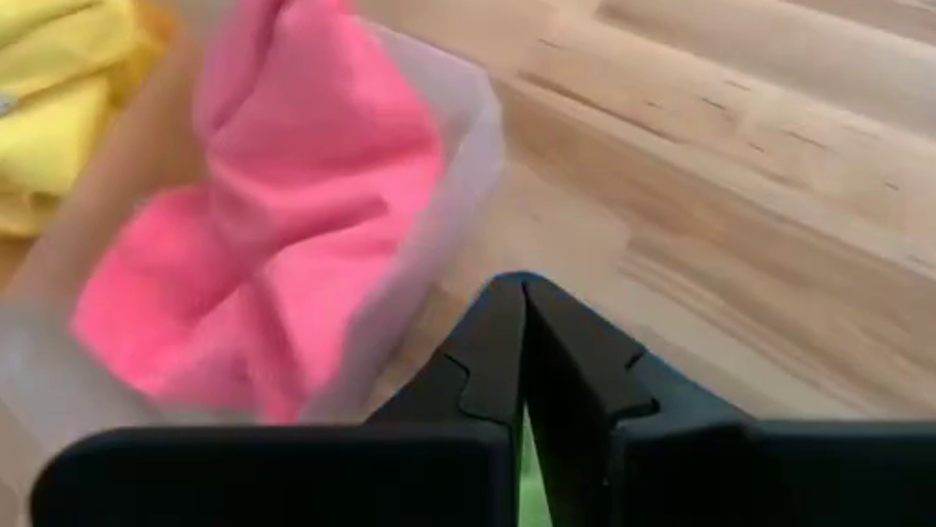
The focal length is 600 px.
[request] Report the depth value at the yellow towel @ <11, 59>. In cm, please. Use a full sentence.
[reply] Along the camera's viewing axis, the yellow towel @ <11, 59> is 34.4 centimeters out.
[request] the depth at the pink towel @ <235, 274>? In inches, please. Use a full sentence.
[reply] The range from the camera to the pink towel @ <235, 274> is 12.1 inches.
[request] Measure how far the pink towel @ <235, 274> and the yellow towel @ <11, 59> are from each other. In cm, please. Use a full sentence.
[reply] The pink towel @ <235, 274> and the yellow towel @ <11, 59> sit about 19.3 centimeters from each other.
